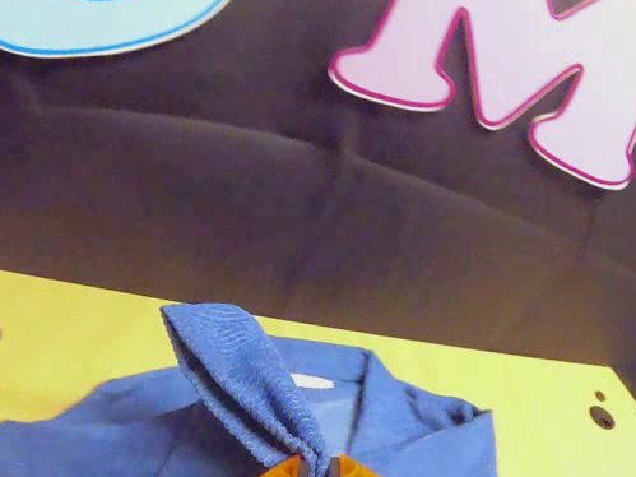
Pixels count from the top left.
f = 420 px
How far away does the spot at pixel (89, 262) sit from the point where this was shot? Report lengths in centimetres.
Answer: About 44.5 centimetres.
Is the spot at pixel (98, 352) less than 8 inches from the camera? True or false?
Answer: false
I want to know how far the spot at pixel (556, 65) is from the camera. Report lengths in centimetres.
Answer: About 31.7 centimetres.
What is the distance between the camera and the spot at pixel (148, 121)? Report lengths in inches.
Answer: Its depth is about 14.0 inches.
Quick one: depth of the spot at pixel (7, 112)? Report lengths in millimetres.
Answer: 323 millimetres or so.
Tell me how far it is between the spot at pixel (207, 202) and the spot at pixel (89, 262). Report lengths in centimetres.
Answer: I'd say 18.2 centimetres.
